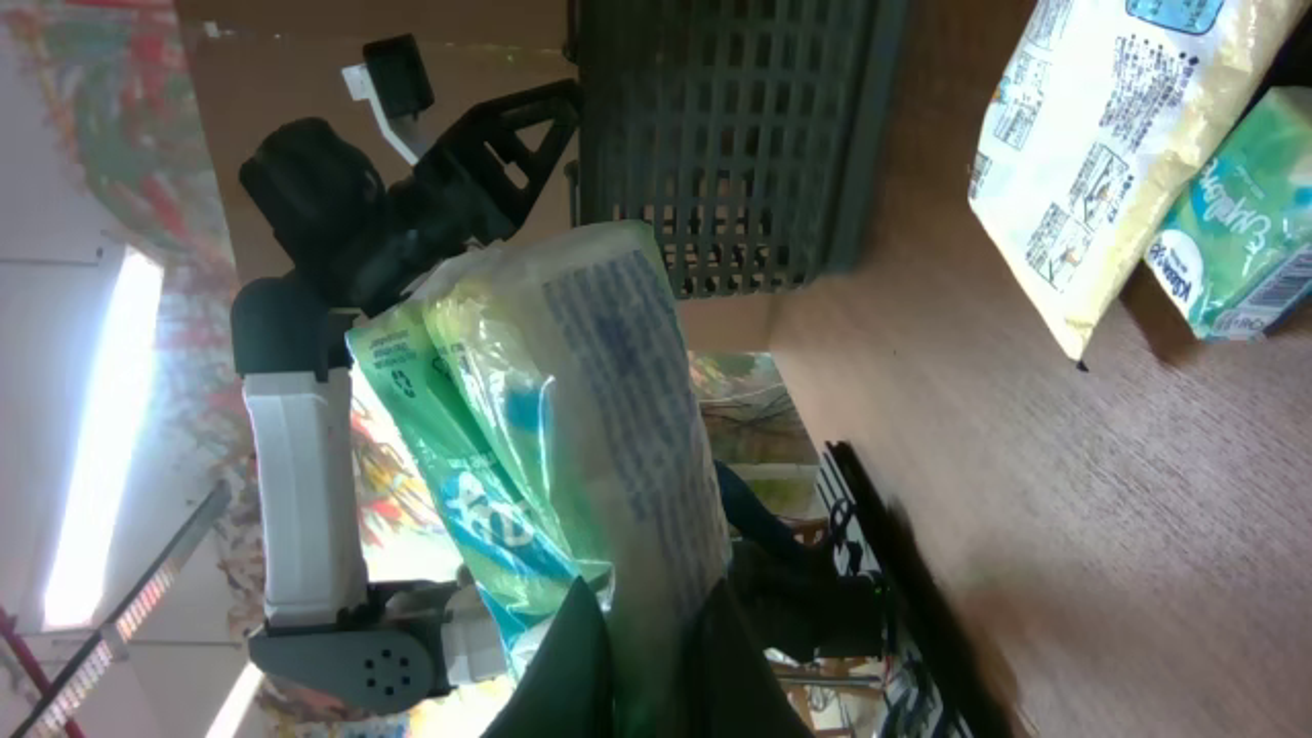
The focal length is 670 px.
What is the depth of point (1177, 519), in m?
0.287
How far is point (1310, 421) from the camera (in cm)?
23.6
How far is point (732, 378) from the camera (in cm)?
262.2
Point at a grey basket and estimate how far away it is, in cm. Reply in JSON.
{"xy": [734, 85], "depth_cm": 56.9}
